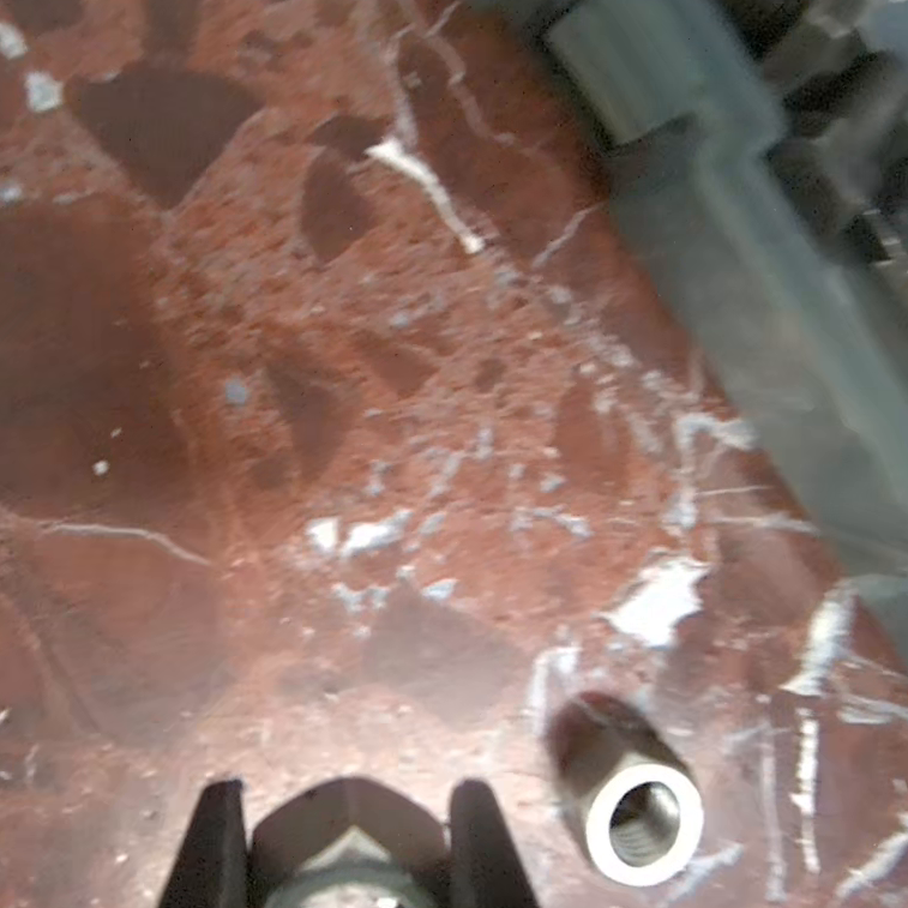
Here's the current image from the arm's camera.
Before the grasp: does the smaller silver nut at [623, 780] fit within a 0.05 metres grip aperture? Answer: Yes.
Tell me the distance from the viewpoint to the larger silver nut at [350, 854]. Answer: 0.085 metres.
